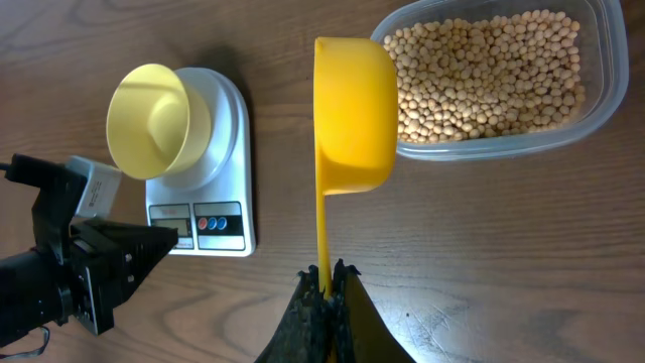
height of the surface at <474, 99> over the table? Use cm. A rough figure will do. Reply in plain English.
It's 5 cm up.
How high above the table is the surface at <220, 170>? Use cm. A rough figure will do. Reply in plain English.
Its height is 3 cm.
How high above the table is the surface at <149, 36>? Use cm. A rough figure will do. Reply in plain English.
Its height is 0 cm.
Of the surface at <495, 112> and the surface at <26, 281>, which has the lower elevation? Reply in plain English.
It's the surface at <495, 112>.
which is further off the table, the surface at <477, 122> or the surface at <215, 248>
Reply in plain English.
The surface at <477, 122> is higher.
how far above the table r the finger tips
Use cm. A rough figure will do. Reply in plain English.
The tips are 23 cm up.
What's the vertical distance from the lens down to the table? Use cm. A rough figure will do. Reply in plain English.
It's 32 cm up.
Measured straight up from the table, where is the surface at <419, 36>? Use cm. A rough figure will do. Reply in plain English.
Its height is 6 cm.
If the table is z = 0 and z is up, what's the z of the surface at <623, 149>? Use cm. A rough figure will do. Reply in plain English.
Its height is 0 cm.
